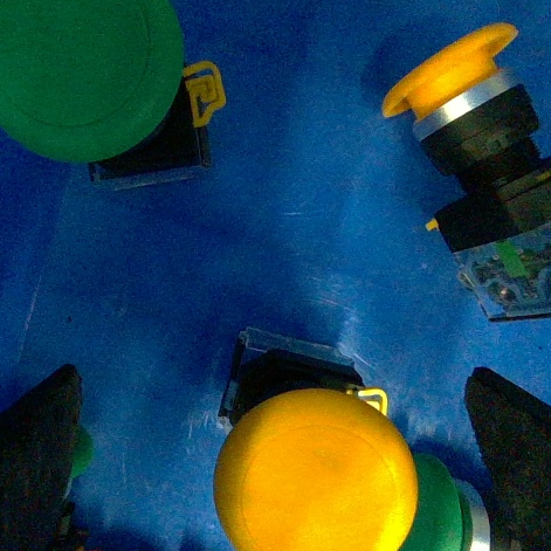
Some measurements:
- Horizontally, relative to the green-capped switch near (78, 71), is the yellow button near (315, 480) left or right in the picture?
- Right.
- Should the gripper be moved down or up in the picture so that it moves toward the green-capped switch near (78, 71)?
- Up.
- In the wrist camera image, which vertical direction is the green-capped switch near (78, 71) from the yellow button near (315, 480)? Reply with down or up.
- Up.
